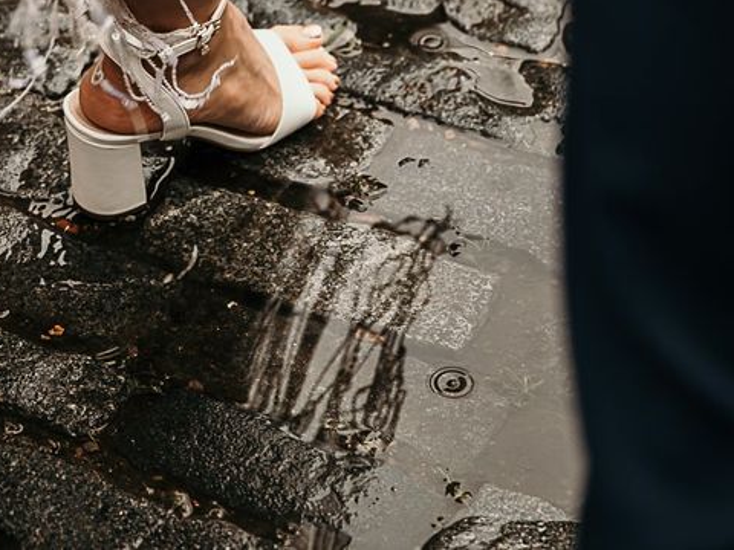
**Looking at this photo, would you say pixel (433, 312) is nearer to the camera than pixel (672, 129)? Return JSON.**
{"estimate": false}

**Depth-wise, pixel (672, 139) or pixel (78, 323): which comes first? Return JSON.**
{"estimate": "pixel (672, 139)"}

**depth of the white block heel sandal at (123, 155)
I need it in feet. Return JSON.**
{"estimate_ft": 6.5}

